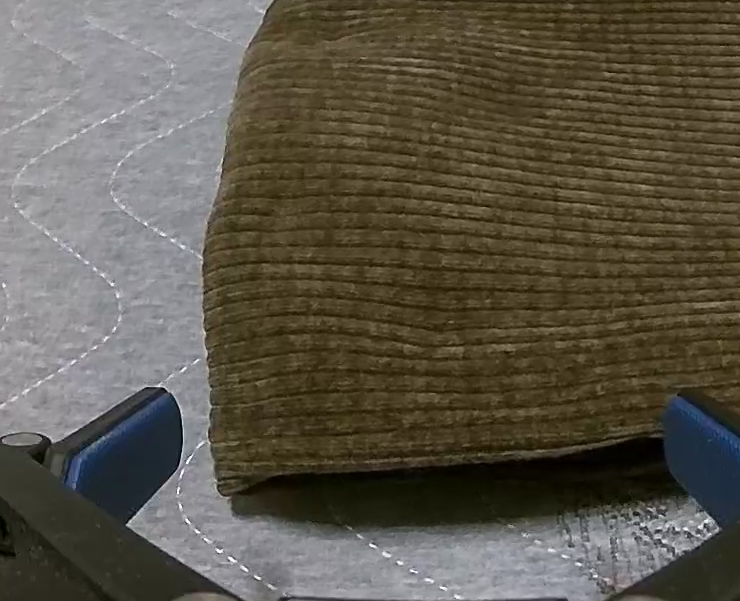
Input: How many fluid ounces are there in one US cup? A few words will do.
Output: Eight fluid ounces
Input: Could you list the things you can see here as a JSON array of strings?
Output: ["ribbed fabric item", "quilted sheet", "gripper fingers"]
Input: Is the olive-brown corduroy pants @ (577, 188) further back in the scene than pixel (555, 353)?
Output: yes
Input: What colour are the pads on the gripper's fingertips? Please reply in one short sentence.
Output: The fingertip pads are blue.
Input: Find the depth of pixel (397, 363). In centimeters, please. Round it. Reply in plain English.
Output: Looks like 22 cm.
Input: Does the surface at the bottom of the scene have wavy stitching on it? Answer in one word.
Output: Yes
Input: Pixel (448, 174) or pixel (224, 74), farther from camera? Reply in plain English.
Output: Pixel (224, 74) is further.
